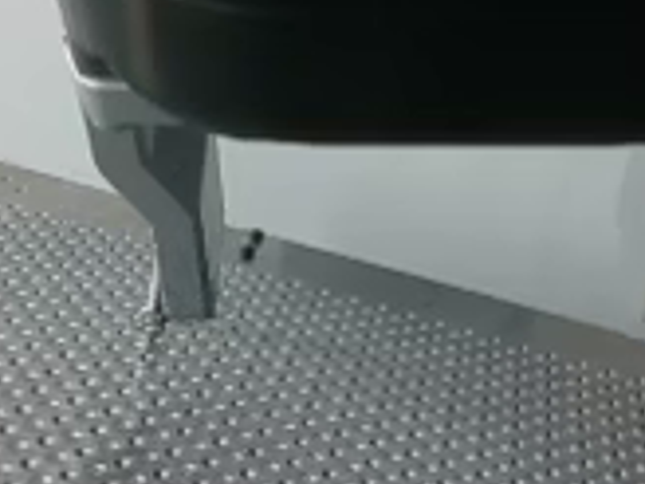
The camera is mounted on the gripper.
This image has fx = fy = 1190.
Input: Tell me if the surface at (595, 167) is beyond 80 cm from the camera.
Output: yes
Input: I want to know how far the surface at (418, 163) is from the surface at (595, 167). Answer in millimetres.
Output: 190 mm
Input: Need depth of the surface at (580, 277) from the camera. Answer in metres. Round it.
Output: 1.35 m
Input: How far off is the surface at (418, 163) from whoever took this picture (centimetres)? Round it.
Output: 131 cm
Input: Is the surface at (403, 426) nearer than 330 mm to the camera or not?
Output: no
